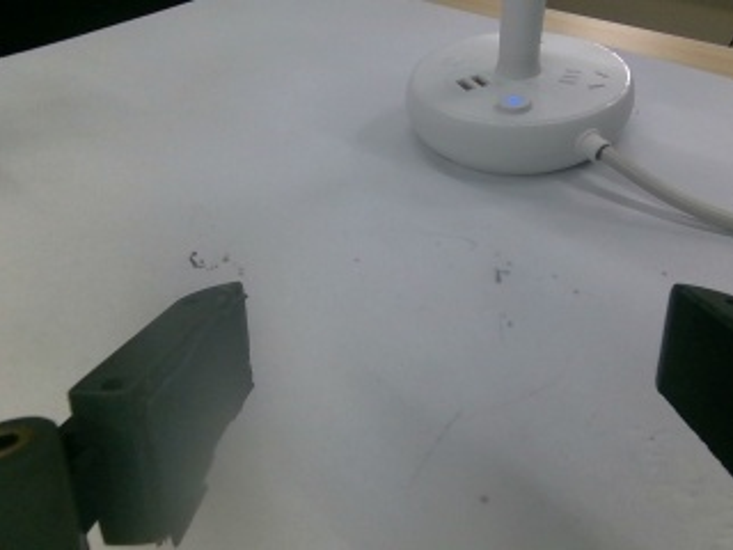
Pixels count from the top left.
Tell me how much more distant the spot at [321, 65] is than the spot at [550, 422]. -> 213 millimeters
Is the camera more than 700 millimeters away from the spot at [166, 92]? Return a boolean. -> false
Camera distance of the spot at [635, 264]? -> 188 millimeters
Find the distance between the spot at [326, 58] and the camera. -> 369 millimeters
